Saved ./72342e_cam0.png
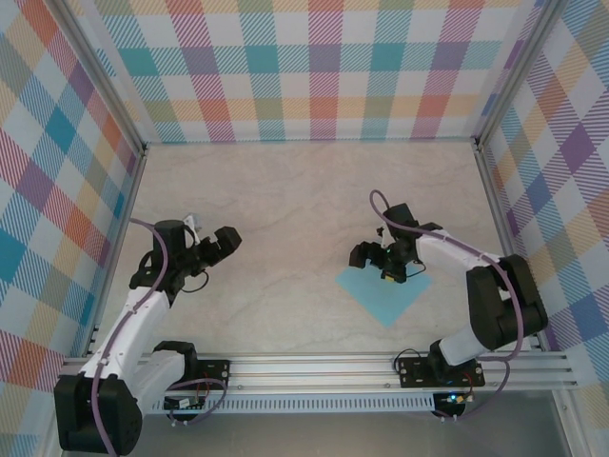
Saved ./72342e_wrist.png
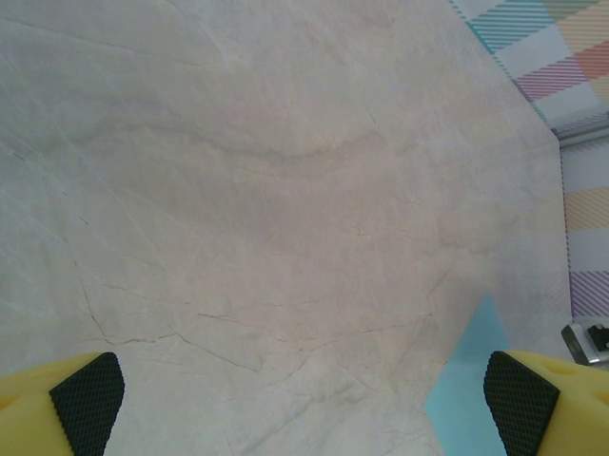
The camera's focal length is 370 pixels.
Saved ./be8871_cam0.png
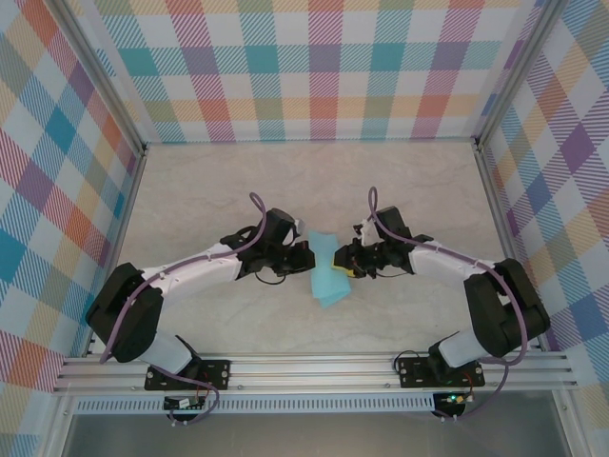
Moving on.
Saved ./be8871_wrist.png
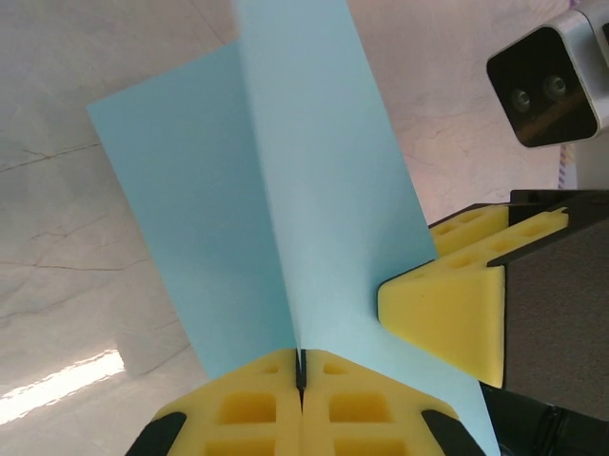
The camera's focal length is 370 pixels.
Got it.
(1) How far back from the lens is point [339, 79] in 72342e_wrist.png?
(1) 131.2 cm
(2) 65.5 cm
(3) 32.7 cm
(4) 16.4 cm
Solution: (3)
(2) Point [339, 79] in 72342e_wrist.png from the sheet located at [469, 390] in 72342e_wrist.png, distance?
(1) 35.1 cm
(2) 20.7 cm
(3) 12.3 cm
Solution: (1)
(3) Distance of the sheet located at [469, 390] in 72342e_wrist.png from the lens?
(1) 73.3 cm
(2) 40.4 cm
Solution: (2)
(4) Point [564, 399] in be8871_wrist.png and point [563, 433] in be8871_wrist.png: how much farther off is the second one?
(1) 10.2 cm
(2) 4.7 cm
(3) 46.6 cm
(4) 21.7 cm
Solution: (4)
